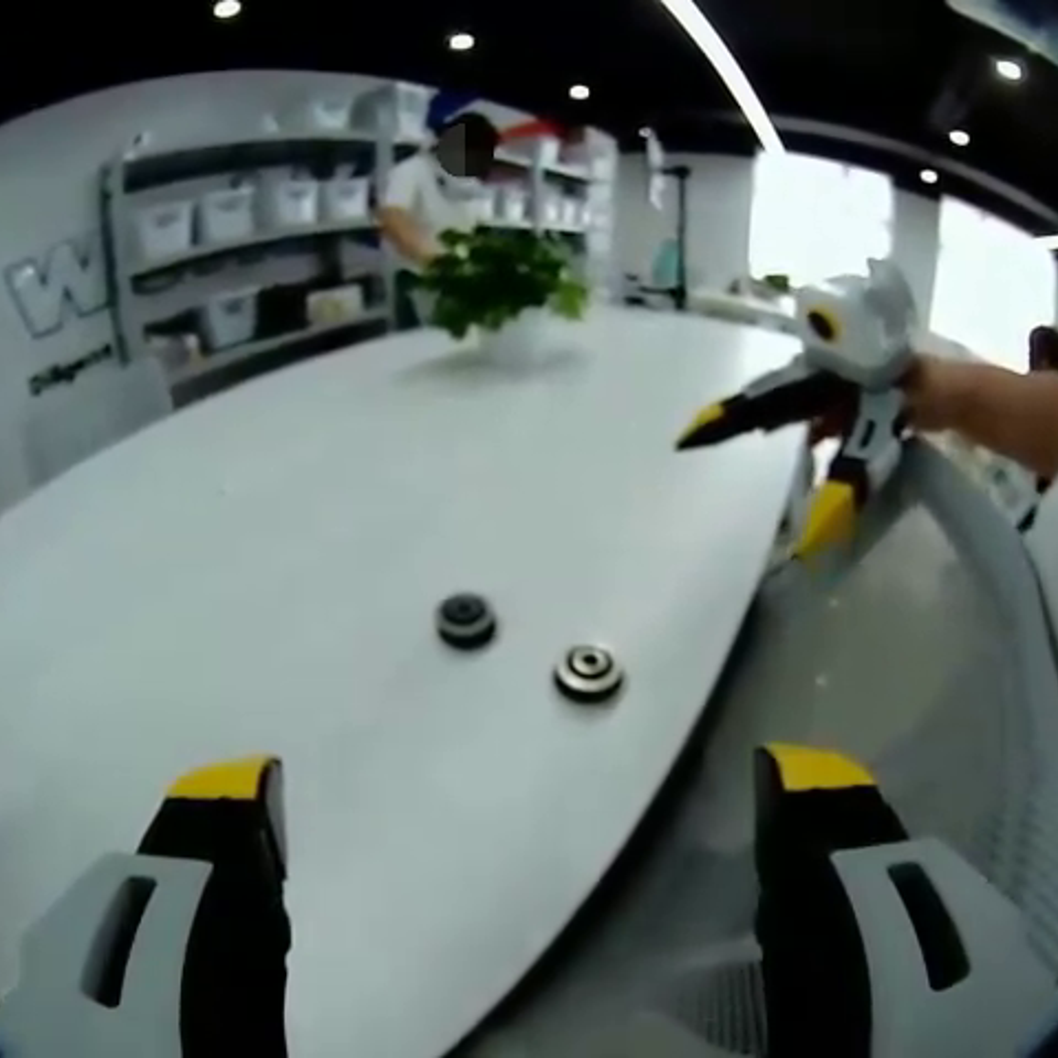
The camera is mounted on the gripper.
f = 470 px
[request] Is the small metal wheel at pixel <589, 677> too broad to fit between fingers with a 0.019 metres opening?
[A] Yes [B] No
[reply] [A] Yes
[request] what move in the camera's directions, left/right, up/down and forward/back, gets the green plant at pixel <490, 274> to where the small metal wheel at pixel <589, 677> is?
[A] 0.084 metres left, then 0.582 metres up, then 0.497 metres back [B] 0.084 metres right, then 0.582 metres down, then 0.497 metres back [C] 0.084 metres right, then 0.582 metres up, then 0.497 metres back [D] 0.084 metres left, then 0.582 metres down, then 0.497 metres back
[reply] [B] 0.084 metres right, then 0.582 metres down, then 0.497 metres back
